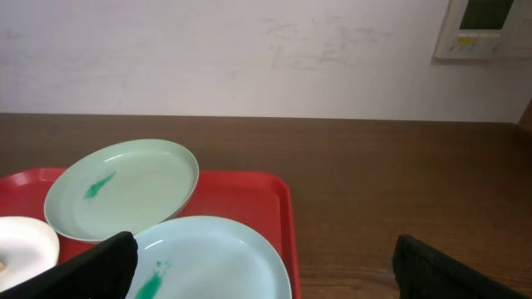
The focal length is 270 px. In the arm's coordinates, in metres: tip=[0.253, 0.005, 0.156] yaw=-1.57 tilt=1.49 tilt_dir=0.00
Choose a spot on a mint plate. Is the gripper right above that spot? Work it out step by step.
Mint plate: pixel (125, 187)
Where the gripper would land: below the image
Offset right in the image ≈ -0.198 m
Offset up in the image ≈ 0.236 m
Image right, in the arm's axes = (cos(yaw), sin(yaw)) = (cos(-1.57), sin(-1.57)) = (0.001, -1.000)
Image up, in the arm's axes = (-sin(yaw), cos(yaw)) = (1.000, 0.001)
Move = offset right × image right + offset up × image up = -0.198 × (0.001, -1.000) + 0.236 × (1.000, 0.001) = (0.236, 0.198) m
New position = tip + move = (0.253, 0.005) + (0.236, 0.198) = (0.489, 0.203) m
Length of the move = √(0.236² + 0.198²) = 0.308 m
Lined up (within 0.02 m)? 0.308 ≥ 0.02, so no
